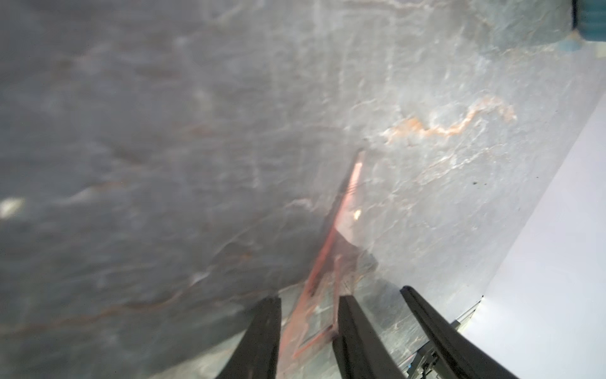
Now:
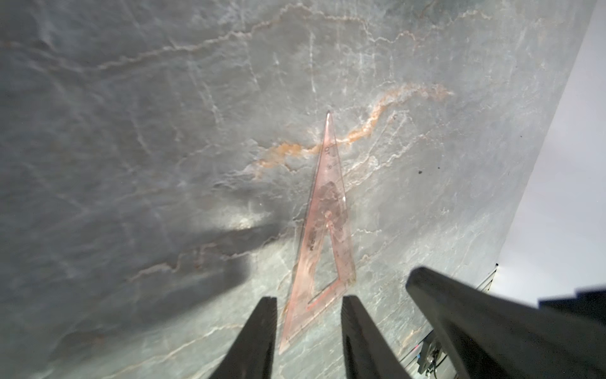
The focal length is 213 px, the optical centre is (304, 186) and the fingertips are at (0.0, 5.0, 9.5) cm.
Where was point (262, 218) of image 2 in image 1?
[376, 183]
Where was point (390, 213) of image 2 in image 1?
[446, 214]
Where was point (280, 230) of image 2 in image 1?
[382, 199]
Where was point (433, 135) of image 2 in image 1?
[492, 152]
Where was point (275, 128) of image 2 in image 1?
[414, 102]
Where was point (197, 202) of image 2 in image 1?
[348, 149]
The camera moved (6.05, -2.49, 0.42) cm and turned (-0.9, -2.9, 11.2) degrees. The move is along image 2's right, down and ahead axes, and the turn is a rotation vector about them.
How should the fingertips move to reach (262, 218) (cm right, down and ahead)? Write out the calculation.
Same point in image 1: (376, 183)
Lens distortion: small
With the camera's turn undone = (376, 183) rotated by (0.9, 2.9, -11.2) degrees = (386, 164)
Shift in x = 386 - 262 = 124 px
Pixels from centre = 386 - 304 = 82 px
Depth = (focal length · move right - pixels from centre · move ahead) / shift = (213 · 6.05 - 82 · 0.42) / 124 = (1288.65 - 34.44) / 124 = 1254.21 / 124 = 10.1 cm
Right of the camera = (x - centre x) · depth / focal length = (262 - 304) · 10.1 / 213 = -2.0 cm
Down from the camera = (y - centre y) · depth / focal length = (218 - 186) · 10.1 / 213 = 1.5 cm
Offset = (right, down, depth) - fingertips = (-2.0, 1.5, 10.1) - (0.0, 5.0, 9.5) = (-2.0, -3.5, 0.6) cm
Is that point where the fingertips would close? no
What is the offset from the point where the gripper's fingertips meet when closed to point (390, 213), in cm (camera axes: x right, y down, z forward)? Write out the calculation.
Same point in image 1: (446, 214)
Lens distortion: small
With the camera's turn undone = (446, 214) rotated by (0.9, 2.9, -11.2) degrees = (464, 181)
Shift in x = 464 - 390 = 74 px
Pixels from centre = 464 - 304 = 160 px
Depth = (focal length · move right - pixels from centre · move ahead) / shift = (213 · 6.05 - 160 · 0.42) / 74 = (1288.65 - 67.2) / 74 = 1221.45 / 74 = 16.5 cm
Right of the camera ≈ 6.7 cm
Down from the camera ≈ 1.9 cm
Offset = (right, down, depth) - fingertips = (6.7, 1.9, 16.5) - (0.0, 5.0, 9.5) = (6.7, -3.1, 7.0) cm
Is that point where the fingertips would close? no
